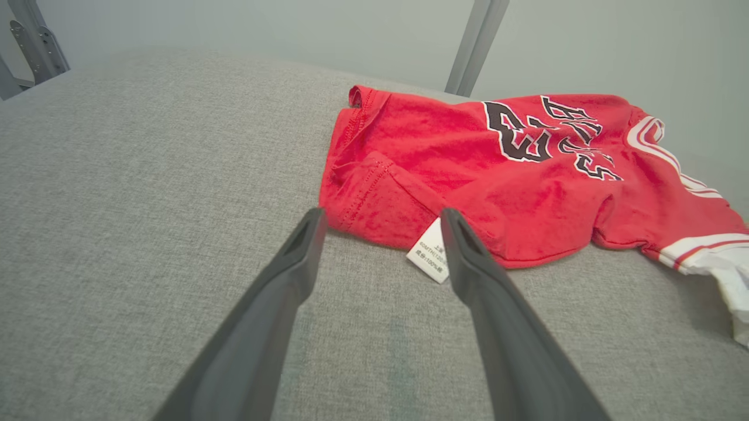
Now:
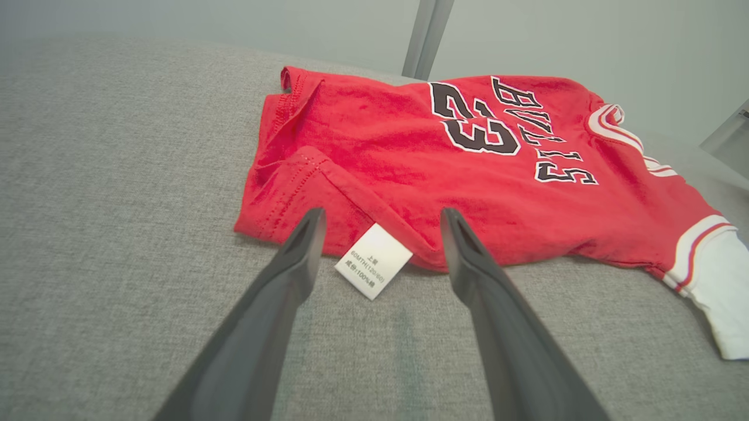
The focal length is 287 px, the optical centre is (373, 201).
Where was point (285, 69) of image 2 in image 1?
[356, 87]
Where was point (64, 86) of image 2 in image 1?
[164, 95]
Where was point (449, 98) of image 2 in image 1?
[503, 115]
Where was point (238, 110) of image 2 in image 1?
[315, 123]
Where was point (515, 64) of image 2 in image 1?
[559, 85]
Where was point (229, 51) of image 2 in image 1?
[298, 69]
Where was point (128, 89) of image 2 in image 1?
[219, 100]
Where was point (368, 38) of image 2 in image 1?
[415, 57]
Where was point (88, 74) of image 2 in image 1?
[183, 85]
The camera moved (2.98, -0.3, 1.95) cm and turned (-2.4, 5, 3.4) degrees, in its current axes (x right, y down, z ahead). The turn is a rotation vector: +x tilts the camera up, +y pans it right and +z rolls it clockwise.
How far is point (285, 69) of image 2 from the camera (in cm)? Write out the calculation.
Match in image 1: (356, 87)
Lens distortion: small
With the camera's turn undone = (356, 87) rotated by (2.4, -5, -3.4) degrees = (323, 74)
Shift in x = 323 − 285 = 38 px
Pixels from centre = 323 − 373 = -50 px
Depth = (focal length × move right − pixels from centre × move ahead) ÷ shift = (287 × 2.98 − (-50) × 1.95) ÷ 38 = (855.26 − (-97.5)) ÷ 38 = 952.76 ÷ 38 = 25.1 cm
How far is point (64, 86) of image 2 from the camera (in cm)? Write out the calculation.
Match in image 1: (164, 95)
Lens distortion: too large to triangulate
Depth ≈ 21.3 cm
